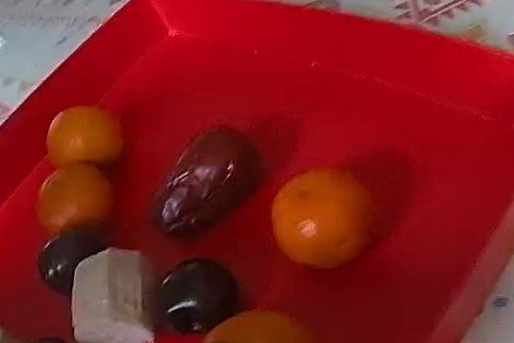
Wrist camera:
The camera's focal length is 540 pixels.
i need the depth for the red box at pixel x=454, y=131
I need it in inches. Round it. around 7 in
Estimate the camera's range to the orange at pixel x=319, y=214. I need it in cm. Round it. around 16 cm
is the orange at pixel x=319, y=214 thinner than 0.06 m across yes
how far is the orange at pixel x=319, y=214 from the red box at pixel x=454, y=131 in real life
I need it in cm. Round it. around 7 cm
